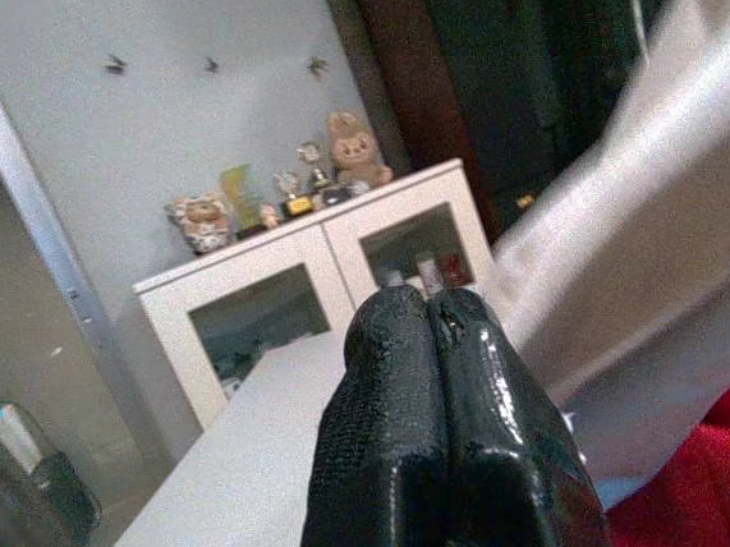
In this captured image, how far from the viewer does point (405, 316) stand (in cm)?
7.9

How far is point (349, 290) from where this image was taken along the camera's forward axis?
1.079m

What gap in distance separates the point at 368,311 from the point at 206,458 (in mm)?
542

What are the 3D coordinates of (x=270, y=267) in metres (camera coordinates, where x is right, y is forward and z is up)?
(-0.186, 1.023, 0.010)

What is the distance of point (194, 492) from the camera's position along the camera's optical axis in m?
0.489

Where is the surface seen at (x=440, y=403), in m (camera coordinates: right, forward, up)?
(0.009, 0.064, -0.016)

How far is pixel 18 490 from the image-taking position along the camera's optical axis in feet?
3.423

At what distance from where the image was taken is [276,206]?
134.4 cm

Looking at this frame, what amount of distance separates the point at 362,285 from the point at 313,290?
0.342 ft

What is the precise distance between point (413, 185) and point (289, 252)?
32.0 cm

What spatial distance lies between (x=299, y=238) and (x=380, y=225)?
17.9cm

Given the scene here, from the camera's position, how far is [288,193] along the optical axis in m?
1.327

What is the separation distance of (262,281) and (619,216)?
0.964 meters

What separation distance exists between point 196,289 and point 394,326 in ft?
3.137

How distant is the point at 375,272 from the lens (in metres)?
1.156

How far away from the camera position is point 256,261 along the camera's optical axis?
1.013 metres

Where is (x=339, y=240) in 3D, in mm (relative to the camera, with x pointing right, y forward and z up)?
(-53, 1075, 66)

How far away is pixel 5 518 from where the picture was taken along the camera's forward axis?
101.6 centimetres
